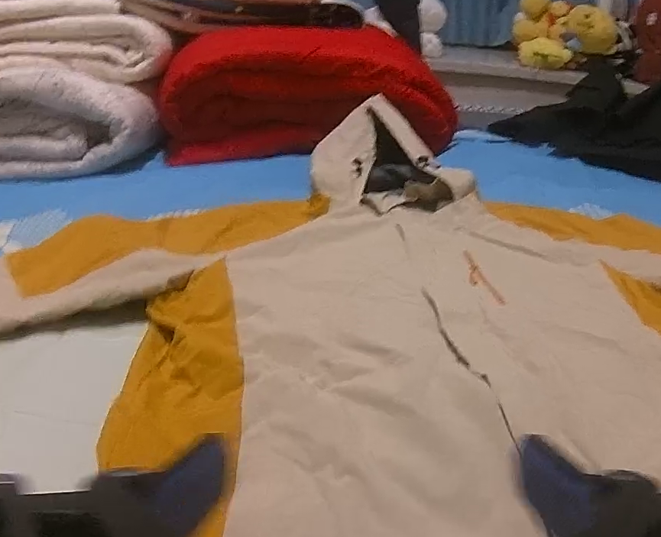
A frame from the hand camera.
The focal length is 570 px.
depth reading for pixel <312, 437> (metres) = 0.407
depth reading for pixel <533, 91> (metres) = 1.569
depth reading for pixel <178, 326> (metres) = 0.508
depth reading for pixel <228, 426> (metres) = 0.421
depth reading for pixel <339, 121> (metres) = 1.086
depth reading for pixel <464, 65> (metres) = 1.548
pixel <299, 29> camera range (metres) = 1.075
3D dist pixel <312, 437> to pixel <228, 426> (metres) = 0.067
